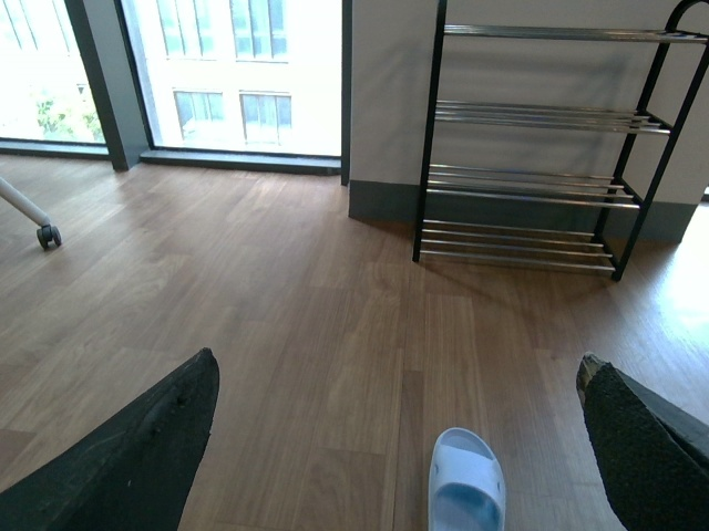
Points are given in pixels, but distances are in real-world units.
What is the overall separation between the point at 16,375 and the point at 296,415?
0.506 metres

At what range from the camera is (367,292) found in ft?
3.159

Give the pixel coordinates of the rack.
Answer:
(532, 145)

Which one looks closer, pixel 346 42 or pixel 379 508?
pixel 379 508

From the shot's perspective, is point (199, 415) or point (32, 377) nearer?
point (199, 415)

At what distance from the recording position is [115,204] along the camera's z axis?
139.2 cm

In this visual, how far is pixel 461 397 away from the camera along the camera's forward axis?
71.7cm

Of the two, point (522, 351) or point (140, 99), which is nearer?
point (522, 351)

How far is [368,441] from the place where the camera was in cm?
65.0

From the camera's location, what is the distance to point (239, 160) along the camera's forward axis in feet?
5.501

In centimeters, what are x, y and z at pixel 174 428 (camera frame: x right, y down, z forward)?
(-3.2, 2.9, 8.0)

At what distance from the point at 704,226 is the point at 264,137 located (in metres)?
1.585

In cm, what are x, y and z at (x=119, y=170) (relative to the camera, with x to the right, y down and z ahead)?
(-91.6, -39.2, 171.4)

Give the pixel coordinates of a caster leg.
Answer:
(44, 235)

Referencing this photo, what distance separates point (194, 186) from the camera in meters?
1.508

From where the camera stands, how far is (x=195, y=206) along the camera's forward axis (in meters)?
1.364

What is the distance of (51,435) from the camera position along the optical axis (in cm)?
65.7

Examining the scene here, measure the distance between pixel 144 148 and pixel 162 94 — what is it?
0.252 metres

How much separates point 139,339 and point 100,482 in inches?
34.20
